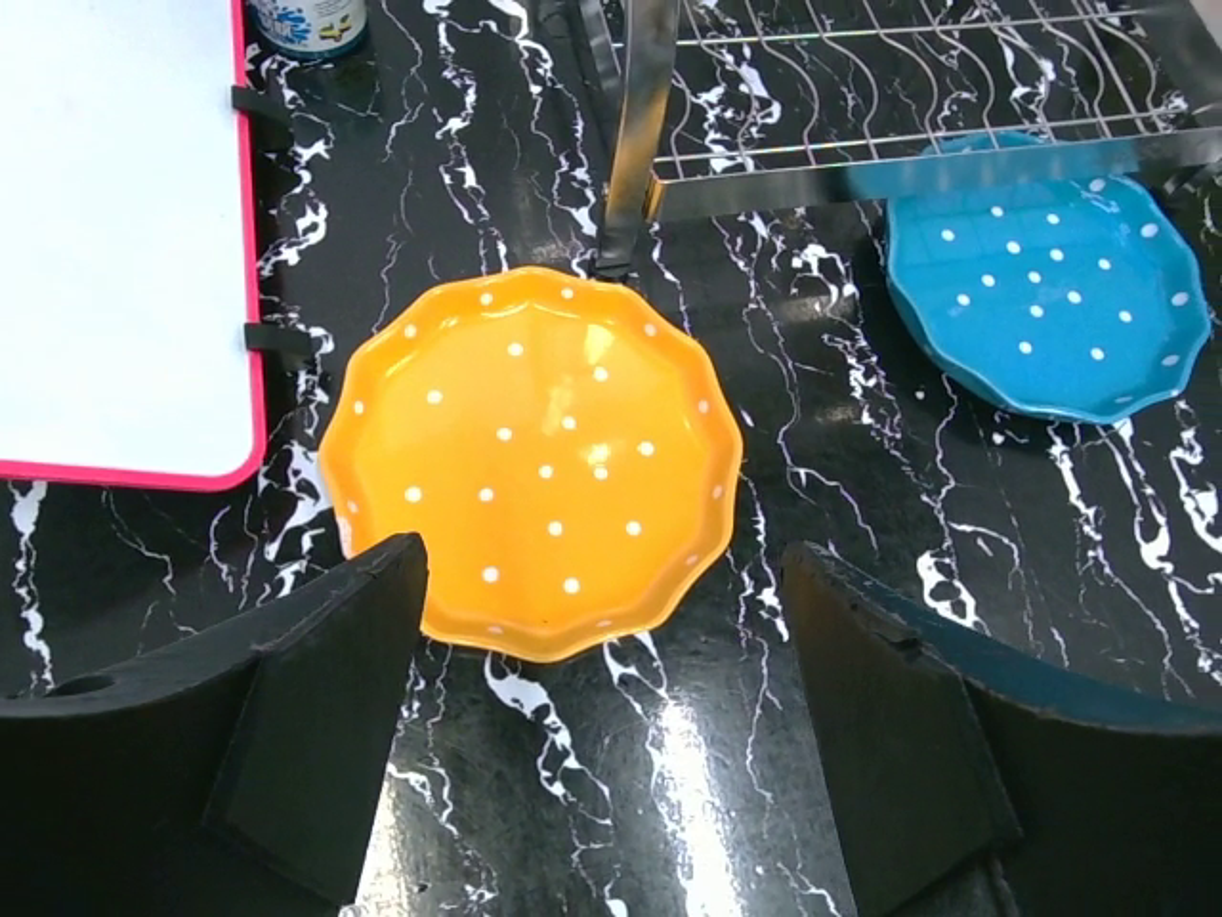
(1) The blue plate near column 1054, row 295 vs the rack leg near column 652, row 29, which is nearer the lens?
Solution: The nearer one is the rack leg.
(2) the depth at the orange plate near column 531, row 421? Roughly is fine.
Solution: 37 cm, roughly.
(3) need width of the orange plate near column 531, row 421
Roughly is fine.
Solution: Something like 19 cm.
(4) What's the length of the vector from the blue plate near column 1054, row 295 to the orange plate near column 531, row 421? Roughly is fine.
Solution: About 32 cm, straight-line.
